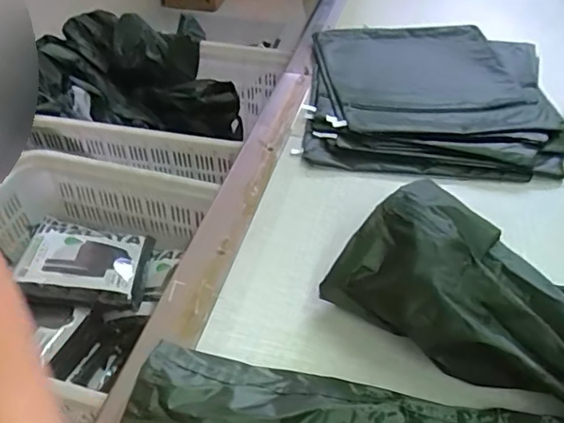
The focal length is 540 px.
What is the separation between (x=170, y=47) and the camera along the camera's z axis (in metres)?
1.763

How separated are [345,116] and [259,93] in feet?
4.222

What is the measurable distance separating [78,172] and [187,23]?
748 millimetres

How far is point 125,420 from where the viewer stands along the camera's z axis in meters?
0.364

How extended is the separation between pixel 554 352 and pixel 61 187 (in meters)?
1.257

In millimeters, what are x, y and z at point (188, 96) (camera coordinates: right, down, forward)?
(-302, -371, 1786)

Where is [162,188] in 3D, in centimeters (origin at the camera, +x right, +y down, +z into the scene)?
(-28.7, -5.5, 132.4)

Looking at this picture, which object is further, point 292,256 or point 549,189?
point 549,189

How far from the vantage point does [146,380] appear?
37.7 centimetres

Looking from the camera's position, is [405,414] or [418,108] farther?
[418,108]

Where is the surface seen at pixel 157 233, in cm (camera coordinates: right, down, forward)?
(-31.6, 5.6, 139.0)

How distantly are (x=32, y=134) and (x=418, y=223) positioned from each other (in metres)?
1.396

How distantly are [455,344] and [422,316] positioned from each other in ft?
0.102

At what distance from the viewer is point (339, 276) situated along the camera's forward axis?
445 mm

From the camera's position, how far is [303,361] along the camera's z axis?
435 mm

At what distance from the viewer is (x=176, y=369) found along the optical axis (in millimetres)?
393

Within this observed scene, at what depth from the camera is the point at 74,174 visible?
4.431ft

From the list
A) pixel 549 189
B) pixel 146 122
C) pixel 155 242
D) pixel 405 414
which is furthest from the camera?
pixel 146 122

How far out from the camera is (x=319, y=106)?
723 millimetres

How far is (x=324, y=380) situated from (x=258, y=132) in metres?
0.374

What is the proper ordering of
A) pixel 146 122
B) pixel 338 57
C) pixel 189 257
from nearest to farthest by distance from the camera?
pixel 189 257 → pixel 338 57 → pixel 146 122

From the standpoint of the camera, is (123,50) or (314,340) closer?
(314,340)

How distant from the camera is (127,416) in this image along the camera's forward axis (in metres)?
0.366
